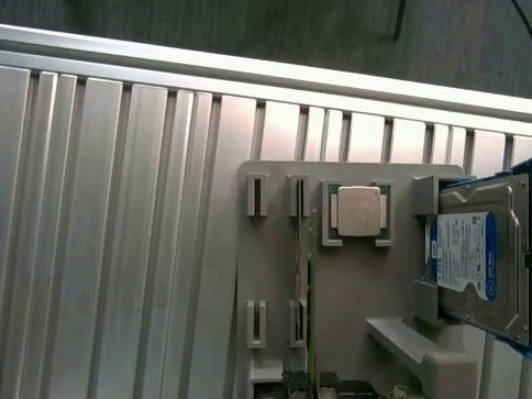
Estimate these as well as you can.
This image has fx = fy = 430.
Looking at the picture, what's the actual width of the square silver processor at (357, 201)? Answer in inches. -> 1.5 in
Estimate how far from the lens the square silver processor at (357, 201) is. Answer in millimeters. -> 378 mm
